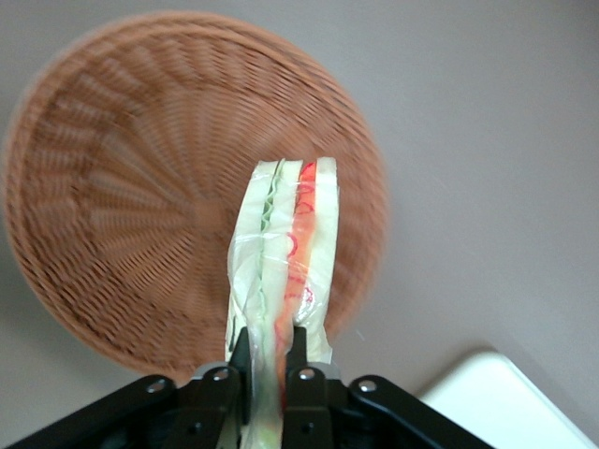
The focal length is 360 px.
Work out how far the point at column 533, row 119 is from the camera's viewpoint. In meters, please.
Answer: 0.321 m
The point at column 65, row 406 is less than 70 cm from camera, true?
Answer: Yes
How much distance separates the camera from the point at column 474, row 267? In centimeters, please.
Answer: 35.8 cm
